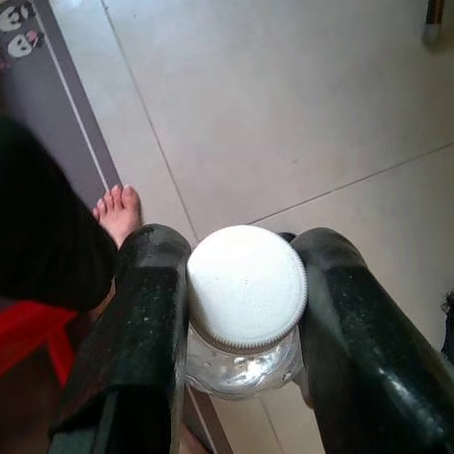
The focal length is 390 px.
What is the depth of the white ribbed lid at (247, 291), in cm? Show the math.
Real span: about 2.7 cm
Edge pixels: (243, 225), (251, 350)
Apparent span = sqrt((251 - 243)^2 + (350 - 225)^2) = 125 px
Distance from the camera = focal length * real span / apparent span = 390 * 2.7 / 125 = 8.4 cm
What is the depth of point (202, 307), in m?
0.079
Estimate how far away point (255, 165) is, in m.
0.660
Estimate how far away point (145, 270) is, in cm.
7.4
